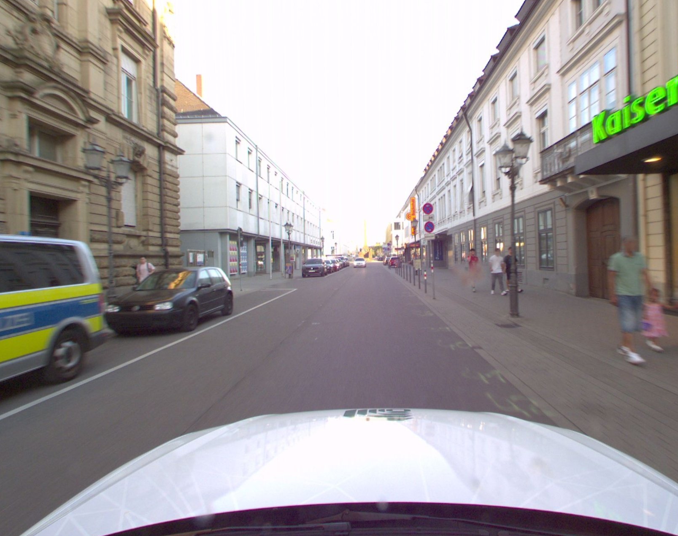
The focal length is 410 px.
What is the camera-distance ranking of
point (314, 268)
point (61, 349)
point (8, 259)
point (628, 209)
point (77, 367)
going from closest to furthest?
point (8, 259) < point (61, 349) < point (77, 367) < point (628, 209) < point (314, 268)

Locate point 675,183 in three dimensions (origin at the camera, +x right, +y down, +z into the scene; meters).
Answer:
(7.93, -1.96, 8.89)

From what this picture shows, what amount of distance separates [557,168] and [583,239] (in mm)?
2696

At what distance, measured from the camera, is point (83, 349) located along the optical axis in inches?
242

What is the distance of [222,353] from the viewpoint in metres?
7.05

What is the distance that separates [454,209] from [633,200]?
23923 millimetres

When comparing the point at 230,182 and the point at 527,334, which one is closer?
the point at 527,334

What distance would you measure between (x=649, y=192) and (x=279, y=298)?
12505 mm

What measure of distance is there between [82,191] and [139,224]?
16.5 feet

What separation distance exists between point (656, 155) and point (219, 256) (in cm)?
2703

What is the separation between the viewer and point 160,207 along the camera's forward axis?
21017 millimetres

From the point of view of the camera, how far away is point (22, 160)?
1235 cm

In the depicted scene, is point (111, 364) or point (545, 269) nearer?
point (111, 364)

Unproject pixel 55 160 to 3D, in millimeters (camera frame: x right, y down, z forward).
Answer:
(-9557, -3649, 14710)

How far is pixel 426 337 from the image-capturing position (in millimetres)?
7636

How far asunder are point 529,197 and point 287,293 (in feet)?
37.6

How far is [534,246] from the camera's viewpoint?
17056mm

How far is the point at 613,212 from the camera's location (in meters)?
11.9

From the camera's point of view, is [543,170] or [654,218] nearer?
[654,218]

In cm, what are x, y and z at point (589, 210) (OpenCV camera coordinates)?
(864, -195, 1327)

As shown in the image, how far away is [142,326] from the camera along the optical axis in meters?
8.98

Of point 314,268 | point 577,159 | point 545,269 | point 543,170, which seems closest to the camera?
point 577,159

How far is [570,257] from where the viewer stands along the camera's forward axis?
13876mm
